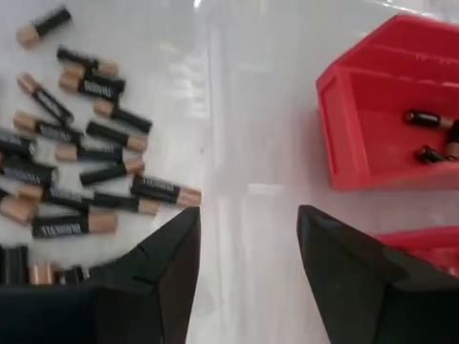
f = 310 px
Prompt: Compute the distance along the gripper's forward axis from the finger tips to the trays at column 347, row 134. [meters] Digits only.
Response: 0.124

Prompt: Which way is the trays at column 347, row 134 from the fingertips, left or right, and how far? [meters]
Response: 0.083 right

